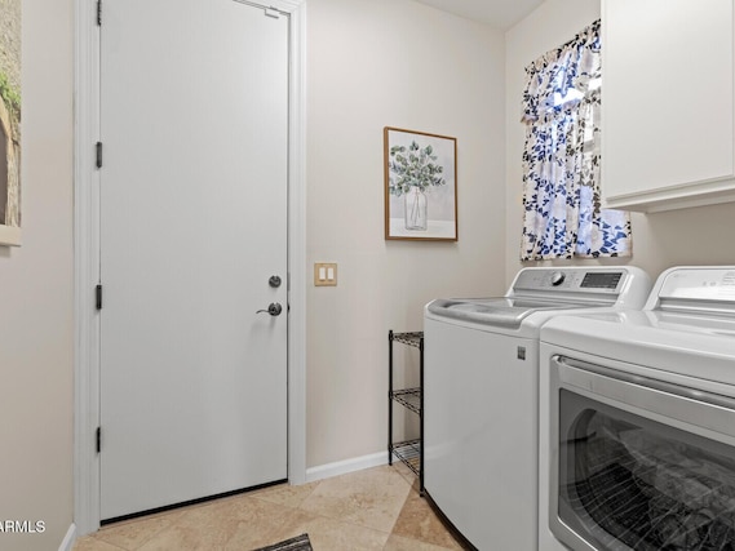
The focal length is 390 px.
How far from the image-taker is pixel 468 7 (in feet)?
7.67

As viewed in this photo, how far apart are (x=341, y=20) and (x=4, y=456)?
2.30 meters

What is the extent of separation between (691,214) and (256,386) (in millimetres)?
2092

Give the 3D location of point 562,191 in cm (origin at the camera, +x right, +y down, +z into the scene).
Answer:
(107, -46, 213)

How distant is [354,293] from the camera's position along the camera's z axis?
2146mm

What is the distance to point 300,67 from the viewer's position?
1.96 m

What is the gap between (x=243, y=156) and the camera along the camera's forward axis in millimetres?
1885

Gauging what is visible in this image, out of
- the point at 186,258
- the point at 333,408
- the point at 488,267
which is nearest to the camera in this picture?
the point at 186,258

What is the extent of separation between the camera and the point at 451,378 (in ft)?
5.26

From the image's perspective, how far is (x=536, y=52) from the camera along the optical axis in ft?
7.68

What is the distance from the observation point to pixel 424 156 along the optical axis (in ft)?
7.56

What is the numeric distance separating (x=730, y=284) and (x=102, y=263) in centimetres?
236

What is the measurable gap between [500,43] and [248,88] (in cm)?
174

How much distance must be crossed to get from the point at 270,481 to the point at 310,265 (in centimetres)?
112

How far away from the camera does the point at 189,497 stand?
5.90 ft

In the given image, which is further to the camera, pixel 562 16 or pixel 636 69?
pixel 562 16

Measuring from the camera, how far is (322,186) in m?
2.06

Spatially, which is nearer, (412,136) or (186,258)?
(186,258)

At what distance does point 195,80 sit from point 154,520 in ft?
6.51

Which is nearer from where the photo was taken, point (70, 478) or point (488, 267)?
point (70, 478)

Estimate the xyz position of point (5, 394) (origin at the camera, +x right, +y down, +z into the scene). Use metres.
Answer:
(-0.97, 0.32, 1.04)

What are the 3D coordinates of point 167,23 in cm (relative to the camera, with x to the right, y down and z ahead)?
(-90, -113, 174)

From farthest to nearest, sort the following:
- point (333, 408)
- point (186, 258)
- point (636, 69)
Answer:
1. point (333, 408)
2. point (186, 258)
3. point (636, 69)
